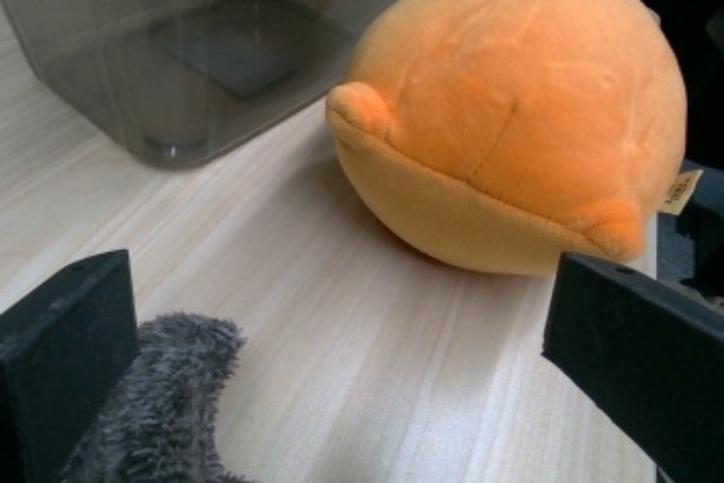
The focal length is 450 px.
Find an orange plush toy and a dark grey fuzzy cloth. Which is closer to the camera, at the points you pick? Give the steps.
Orange plush toy: at (506, 105), depth ≈ 13.2 cm
Dark grey fuzzy cloth: at (148, 445), depth ≈ 9.2 cm
Depths: 9.2 < 13.2
Answer: dark grey fuzzy cloth
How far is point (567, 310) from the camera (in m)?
0.081
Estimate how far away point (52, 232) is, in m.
0.181
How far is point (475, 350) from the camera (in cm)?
17.4
